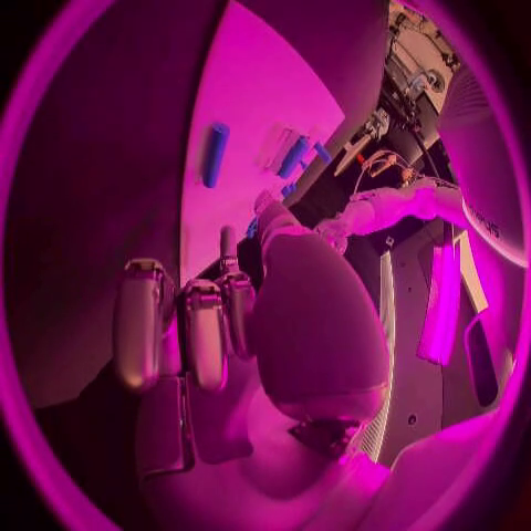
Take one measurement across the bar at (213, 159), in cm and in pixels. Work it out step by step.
Actual size ≈ 4.8 cm
Edge pixels: (208, 187), (220, 123)
Apparent size = sqrt((220 - 208)^2 + (187 - 123)^2) = 65 px
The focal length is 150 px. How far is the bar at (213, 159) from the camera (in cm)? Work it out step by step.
Depth = focal length * actual size / apparent size = 150 * 4.8 / 65 = 11.1 cm
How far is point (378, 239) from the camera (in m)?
2.58
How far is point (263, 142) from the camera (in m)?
0.16
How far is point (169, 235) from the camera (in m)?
0.17
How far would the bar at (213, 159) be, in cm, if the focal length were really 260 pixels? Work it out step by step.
Depth = focal length * actual size / apparent size = 260 * 4.8 / 65 = 19.2 cm
